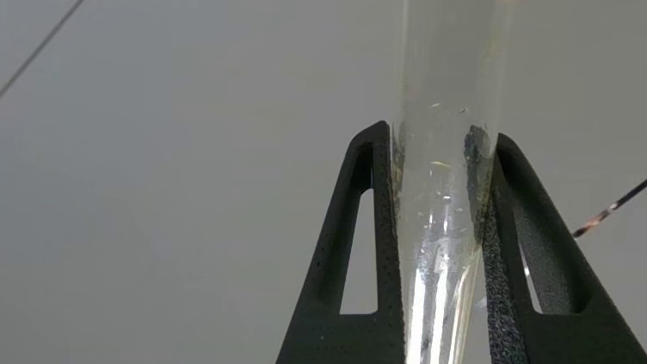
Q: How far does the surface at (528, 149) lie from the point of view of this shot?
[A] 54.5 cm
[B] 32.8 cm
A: B
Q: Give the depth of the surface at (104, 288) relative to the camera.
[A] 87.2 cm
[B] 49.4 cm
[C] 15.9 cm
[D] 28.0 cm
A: B
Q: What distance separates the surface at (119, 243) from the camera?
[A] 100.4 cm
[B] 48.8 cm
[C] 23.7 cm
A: B
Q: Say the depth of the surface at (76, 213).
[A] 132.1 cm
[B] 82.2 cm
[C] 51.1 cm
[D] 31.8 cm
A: C
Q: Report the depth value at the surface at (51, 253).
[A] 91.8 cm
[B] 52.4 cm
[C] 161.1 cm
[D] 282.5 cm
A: B
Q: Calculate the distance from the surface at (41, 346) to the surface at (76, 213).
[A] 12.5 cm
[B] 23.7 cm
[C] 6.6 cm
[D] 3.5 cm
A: A
